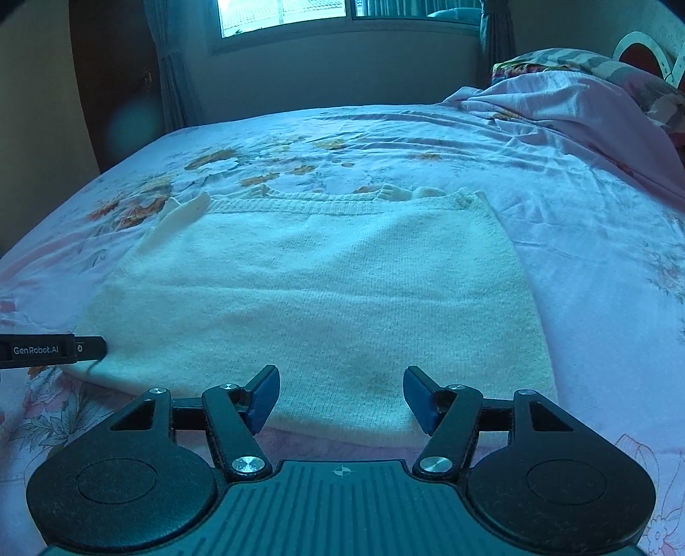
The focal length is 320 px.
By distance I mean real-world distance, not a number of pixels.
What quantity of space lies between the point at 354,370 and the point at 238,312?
9.3 centimetres

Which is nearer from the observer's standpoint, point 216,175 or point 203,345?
point 203,345

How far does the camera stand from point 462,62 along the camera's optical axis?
1.356 meters

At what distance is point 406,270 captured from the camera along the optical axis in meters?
0.248

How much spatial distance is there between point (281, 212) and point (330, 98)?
158.9 centimetres

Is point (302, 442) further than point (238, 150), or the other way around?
point (238, 150)

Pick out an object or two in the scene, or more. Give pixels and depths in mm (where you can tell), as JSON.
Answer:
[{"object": "crumpled lilac blanket", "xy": [569, 103], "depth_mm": 488}, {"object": "small white knit sweater", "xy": [316, 282], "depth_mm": 241}, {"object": "floral bedsheet", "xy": [578, 213], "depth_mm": 315}, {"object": "window", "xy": [342, 13]}]

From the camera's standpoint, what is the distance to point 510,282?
0.215 m

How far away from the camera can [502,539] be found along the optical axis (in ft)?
0.115

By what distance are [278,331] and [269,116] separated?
3.618 ft

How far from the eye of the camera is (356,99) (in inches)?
61.29

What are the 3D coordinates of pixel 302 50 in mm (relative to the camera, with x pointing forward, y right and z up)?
(1414, -232, 1395)

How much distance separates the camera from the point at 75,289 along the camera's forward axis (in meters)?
0.292

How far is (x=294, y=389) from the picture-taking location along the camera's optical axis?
0.179 metres

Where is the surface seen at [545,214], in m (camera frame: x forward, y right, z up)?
(0.309, 0.236, 0.094)

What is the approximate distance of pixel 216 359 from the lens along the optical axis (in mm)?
195

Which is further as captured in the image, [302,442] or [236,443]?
[302,442]

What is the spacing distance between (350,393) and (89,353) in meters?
0.196
